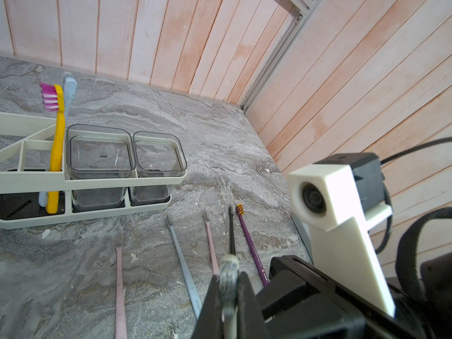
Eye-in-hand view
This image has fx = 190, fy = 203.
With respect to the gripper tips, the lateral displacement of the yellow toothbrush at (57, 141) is 0.185 m to the left.
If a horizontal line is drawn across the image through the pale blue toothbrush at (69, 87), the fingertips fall below it.
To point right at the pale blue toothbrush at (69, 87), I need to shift 0.157 m to the left and 0.074 m up.
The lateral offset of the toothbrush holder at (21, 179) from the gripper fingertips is 0.211 m to the left.
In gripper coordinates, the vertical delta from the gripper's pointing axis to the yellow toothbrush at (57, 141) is 0.025 m up.
